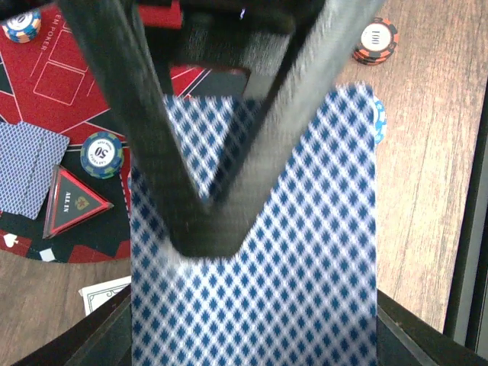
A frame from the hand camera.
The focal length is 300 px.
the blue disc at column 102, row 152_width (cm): 4
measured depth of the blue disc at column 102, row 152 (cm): 27
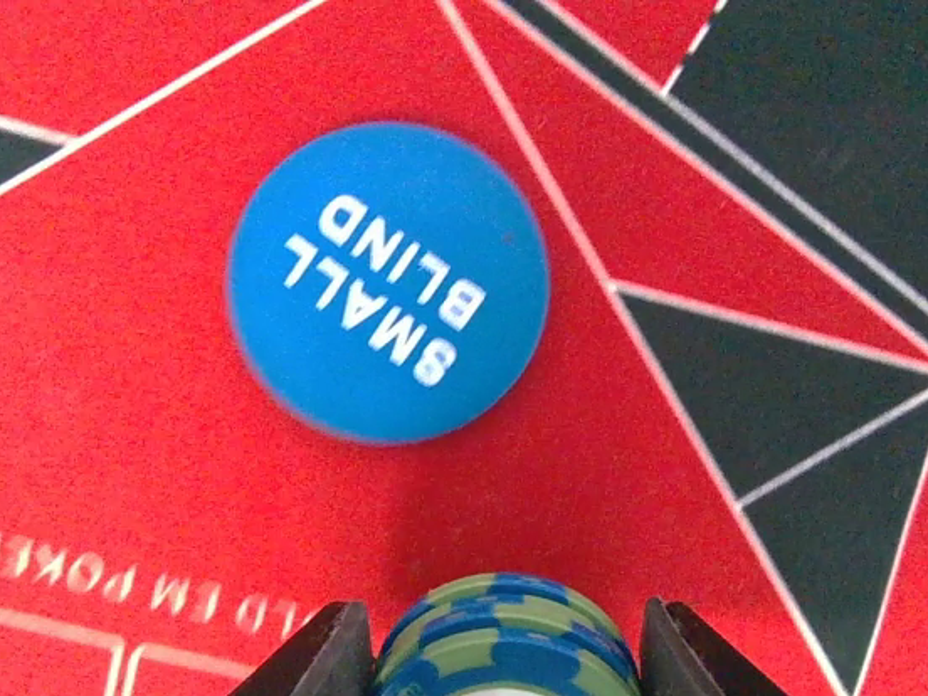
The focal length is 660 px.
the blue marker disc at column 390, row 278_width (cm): 5
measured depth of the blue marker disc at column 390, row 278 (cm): 10
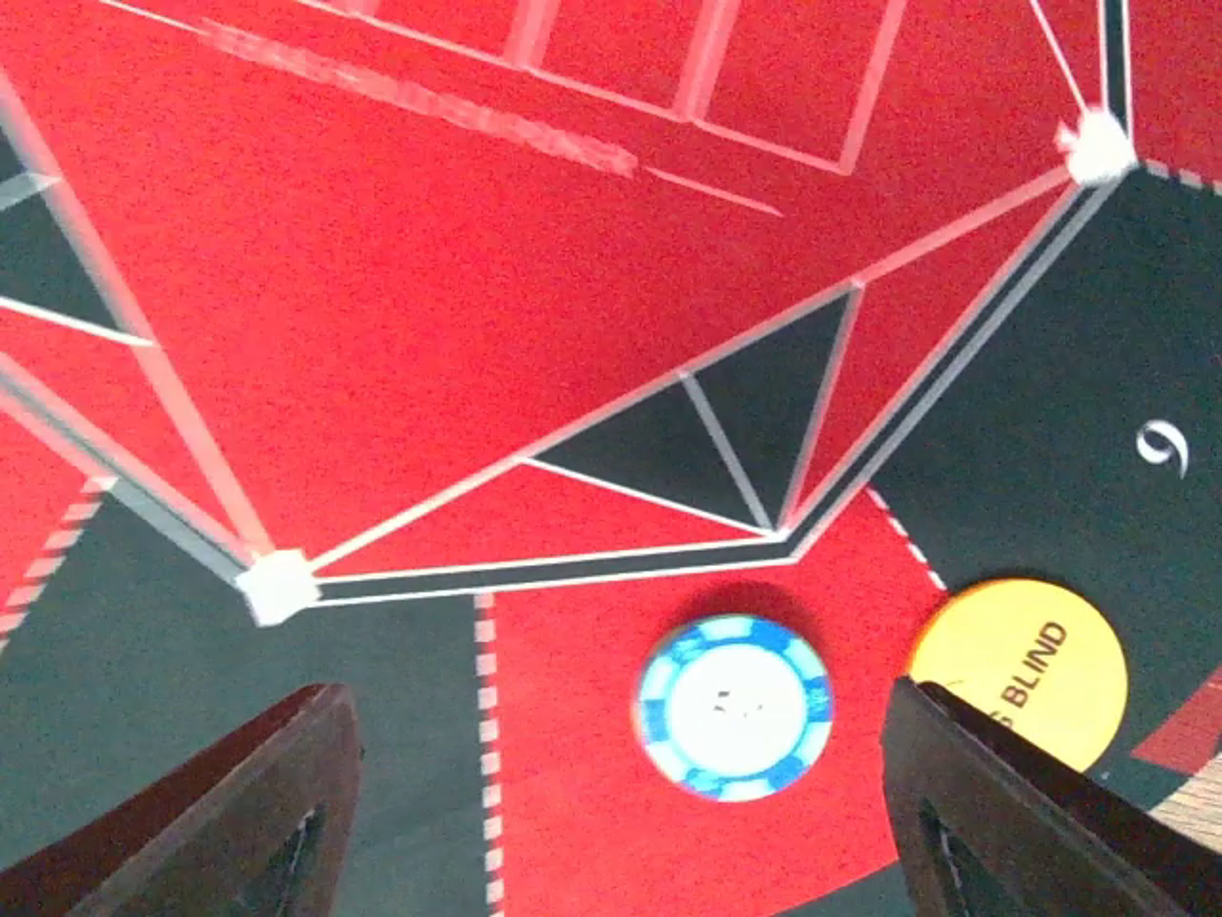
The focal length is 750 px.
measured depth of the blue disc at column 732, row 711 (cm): 16
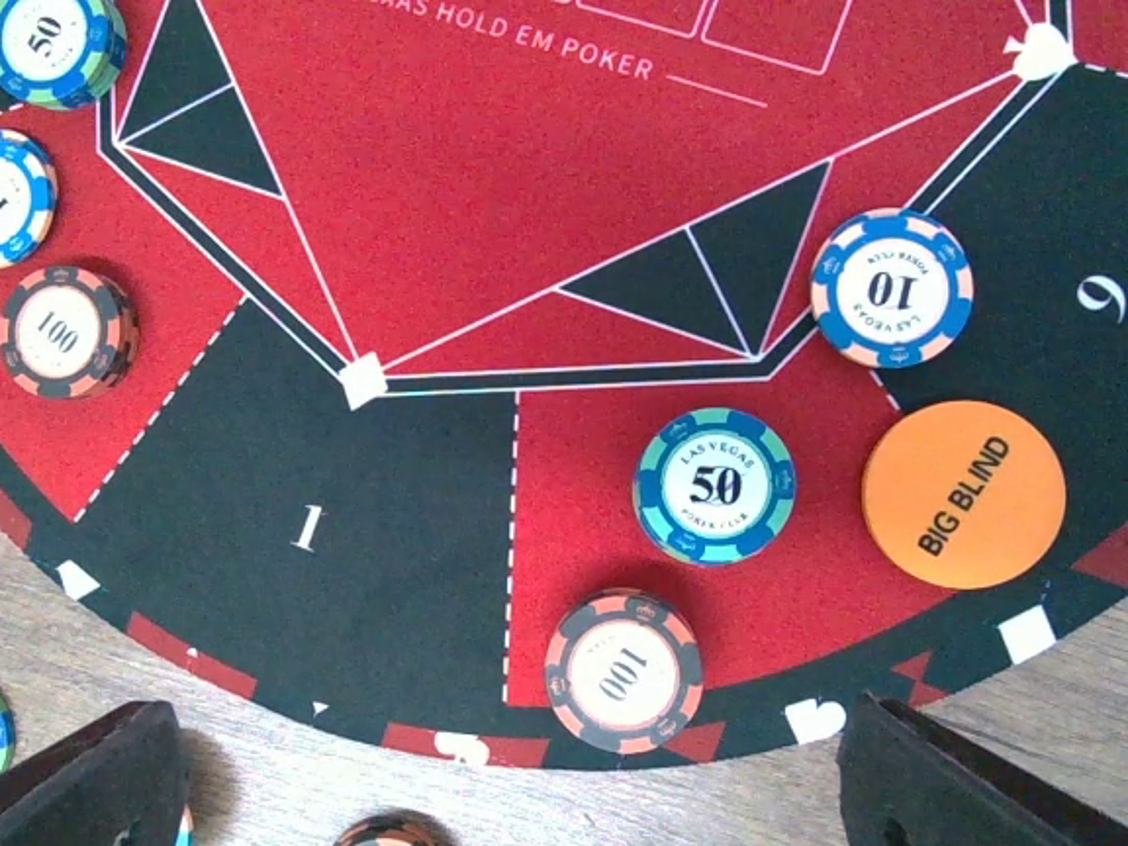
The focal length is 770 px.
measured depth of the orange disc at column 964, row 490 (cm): 20
